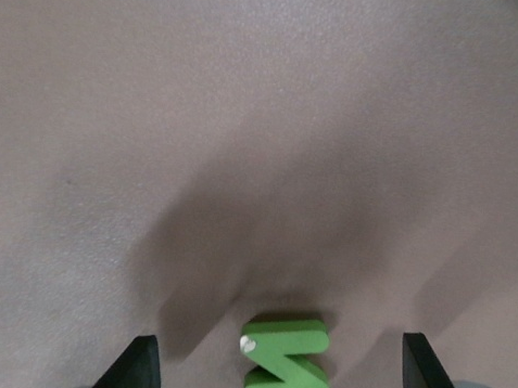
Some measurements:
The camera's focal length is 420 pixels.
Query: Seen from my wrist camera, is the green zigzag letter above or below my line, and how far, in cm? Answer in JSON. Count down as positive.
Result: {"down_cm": 0.2}
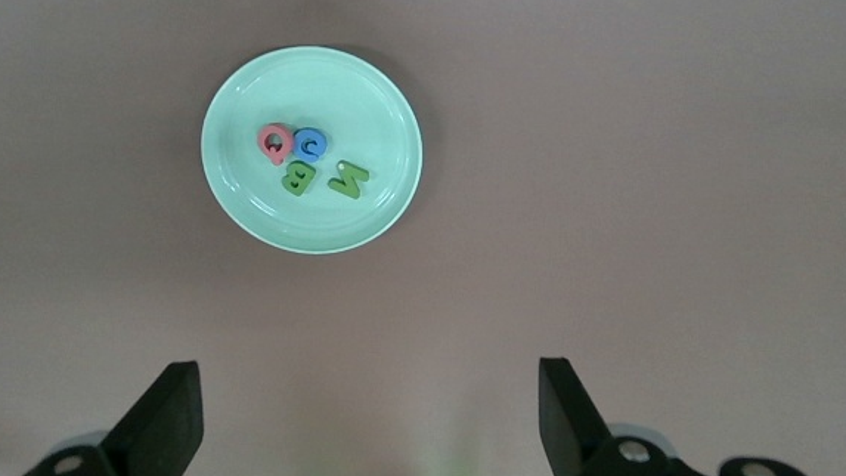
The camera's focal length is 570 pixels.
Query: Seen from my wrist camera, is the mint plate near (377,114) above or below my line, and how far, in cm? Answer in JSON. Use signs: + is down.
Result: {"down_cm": -6.0}
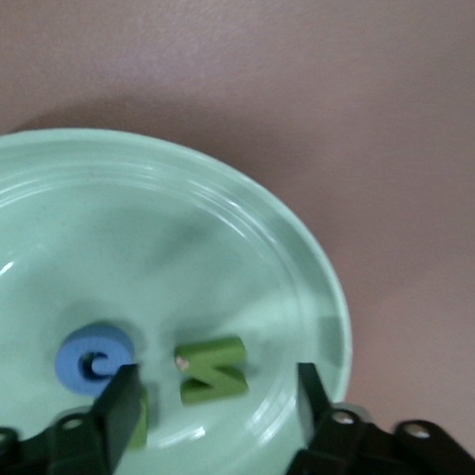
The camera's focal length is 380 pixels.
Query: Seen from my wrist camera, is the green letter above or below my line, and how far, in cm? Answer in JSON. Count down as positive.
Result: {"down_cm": -0.1}
